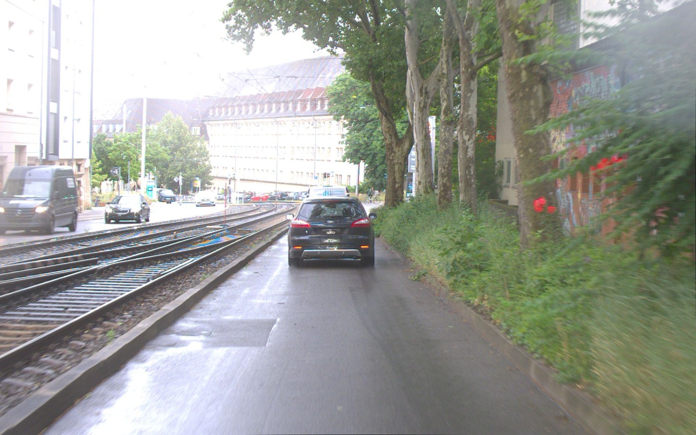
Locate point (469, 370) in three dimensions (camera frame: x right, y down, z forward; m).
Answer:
(1.03, 1.29, 10.28)

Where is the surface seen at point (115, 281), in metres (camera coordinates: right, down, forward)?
(-3.95, 1.17, 21.34)

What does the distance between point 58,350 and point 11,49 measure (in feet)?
169

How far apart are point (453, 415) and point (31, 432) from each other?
283 centimetres

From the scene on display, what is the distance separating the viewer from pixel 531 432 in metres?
7.61

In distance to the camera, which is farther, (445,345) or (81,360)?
(445,345)

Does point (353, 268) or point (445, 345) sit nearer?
point (445, 345)

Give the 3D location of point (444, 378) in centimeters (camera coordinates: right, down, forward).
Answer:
(78, 130, 982)

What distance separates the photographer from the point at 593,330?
29.5ft

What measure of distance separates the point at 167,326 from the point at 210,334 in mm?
583

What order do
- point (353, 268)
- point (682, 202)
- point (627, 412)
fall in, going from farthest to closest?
1. point (353, 268)
2. point (682, 202)
3. point (627, 412)

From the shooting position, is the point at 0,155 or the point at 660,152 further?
the point at 0,155

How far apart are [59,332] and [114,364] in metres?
2.51

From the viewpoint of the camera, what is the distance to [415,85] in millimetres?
47003

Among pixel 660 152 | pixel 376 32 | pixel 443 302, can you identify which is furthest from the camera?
pixel 376 32

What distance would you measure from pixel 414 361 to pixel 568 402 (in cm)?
240

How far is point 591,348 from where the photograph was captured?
30.5ft

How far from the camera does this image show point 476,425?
25.9ft

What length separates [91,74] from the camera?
262 ft

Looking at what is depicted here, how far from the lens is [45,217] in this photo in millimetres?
45311

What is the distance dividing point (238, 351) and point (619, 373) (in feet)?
14.6

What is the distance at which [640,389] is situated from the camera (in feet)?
25.4

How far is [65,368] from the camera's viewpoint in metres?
9.80
